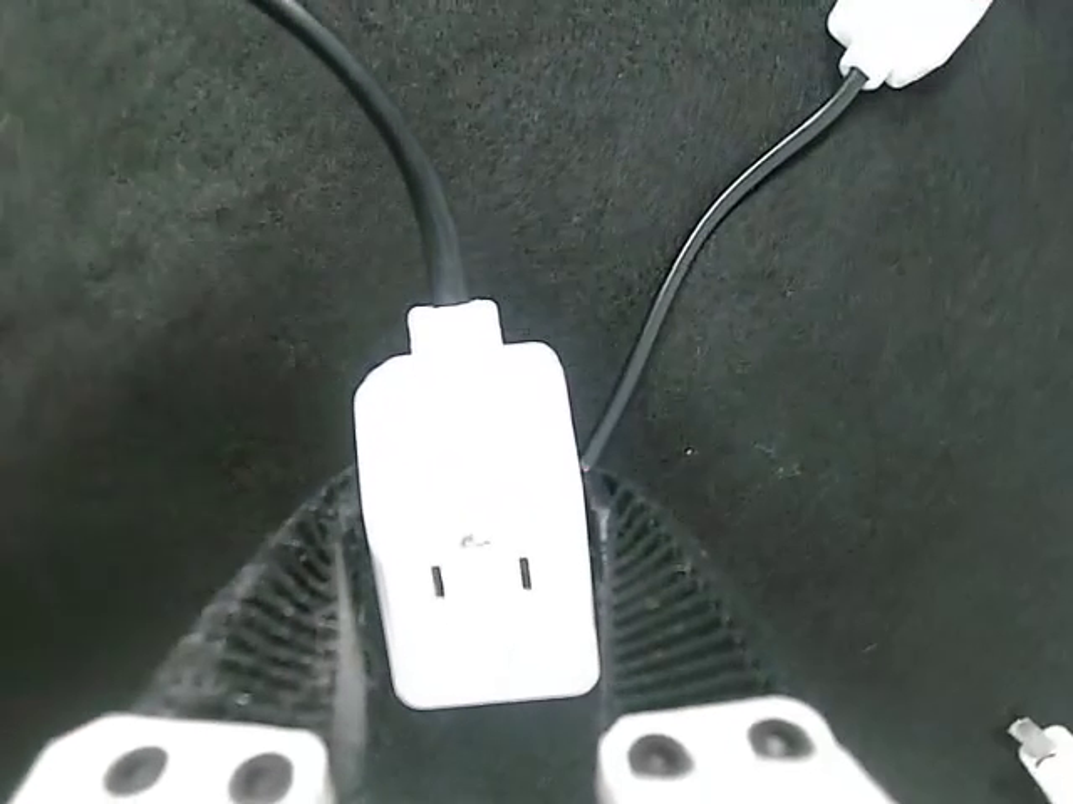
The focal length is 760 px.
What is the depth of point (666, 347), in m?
0.193
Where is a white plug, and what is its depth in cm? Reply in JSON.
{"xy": [471, 489], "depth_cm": 10.3}
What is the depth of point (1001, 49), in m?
0.208
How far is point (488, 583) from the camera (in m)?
0.104
